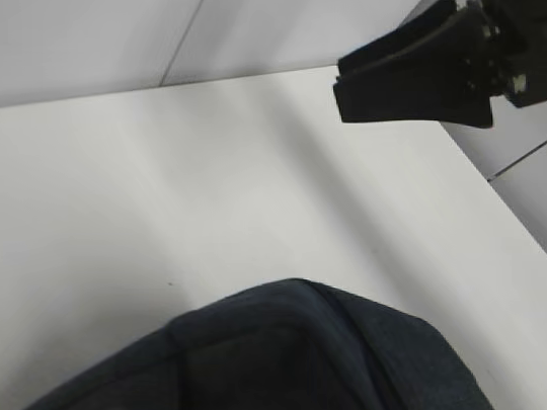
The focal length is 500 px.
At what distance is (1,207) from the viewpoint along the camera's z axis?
36.4cm

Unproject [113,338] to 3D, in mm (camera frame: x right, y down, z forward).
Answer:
(-113, 94, 354)

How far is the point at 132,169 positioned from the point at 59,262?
11.2 centimetres

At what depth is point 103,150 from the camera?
43.7 cm

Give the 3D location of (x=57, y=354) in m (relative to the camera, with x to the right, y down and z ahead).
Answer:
(-0.142, 0.098, 0.331)

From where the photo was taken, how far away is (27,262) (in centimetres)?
35.3

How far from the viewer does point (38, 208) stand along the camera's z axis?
37.9 centimetres

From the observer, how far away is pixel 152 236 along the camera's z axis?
416 mm

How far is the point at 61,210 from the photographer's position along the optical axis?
0.39m

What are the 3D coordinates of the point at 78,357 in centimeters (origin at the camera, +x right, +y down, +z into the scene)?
(-13.0, 10.2, 33.6)

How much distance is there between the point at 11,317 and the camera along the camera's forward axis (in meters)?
0.33

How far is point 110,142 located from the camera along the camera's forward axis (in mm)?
445

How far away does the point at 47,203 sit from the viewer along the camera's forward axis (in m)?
0.38
